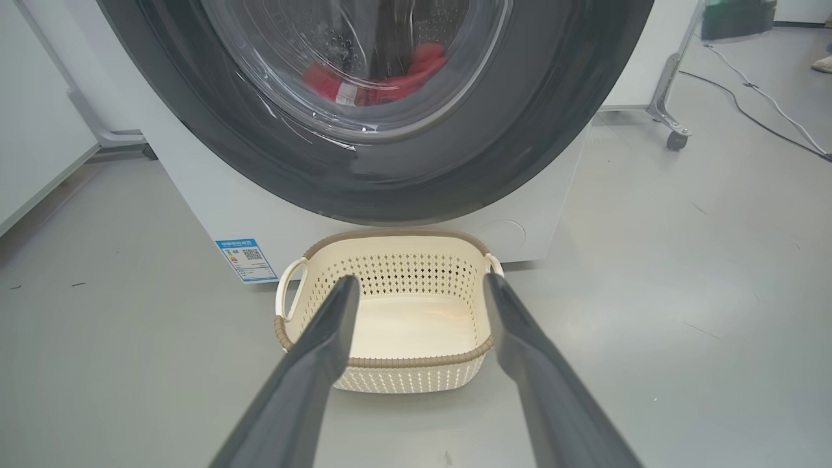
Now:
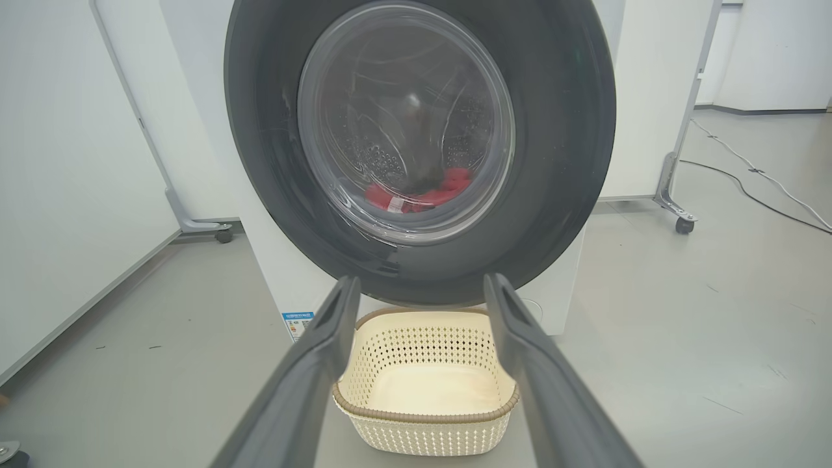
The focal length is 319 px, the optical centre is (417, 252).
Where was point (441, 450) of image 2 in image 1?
[410, 389]
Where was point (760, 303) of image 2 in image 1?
[747, 225]
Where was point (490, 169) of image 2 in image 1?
[475, 43]
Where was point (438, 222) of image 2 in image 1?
[404, 120]
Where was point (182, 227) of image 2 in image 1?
[100, 141]
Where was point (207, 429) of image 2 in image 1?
[143, 374]
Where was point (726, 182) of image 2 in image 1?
[720, 96]
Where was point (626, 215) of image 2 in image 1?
[615, 128]
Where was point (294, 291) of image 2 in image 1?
[226, 214]
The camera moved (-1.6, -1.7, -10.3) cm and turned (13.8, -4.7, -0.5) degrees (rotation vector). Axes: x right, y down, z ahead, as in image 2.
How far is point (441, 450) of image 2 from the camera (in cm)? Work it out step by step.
Same point in image 1: (410, 389)
Lens distortion: small
Corrected for the turn = (410, 389) rotated by (-13.8, 4.7, 0.5) degrees = (435, 493)
Parallax in y = 493 - 450 = 43 px
Pixels from centre = 493 - 252 = 241 px
Depth = (focal length * move down - pixels from centre * move ahead) / parallax = (319 * (-1.7) - 241 * (-10.3)) / 43 = (-542.3 - (-2482.3)) / 43 = 1940 / 43 = 45.1 cm
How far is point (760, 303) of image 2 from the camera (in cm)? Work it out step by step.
Same point in image 1: (747, 225)
Lens distortion: too large to triangulate
Depth by eye ≈ 73.6 cm
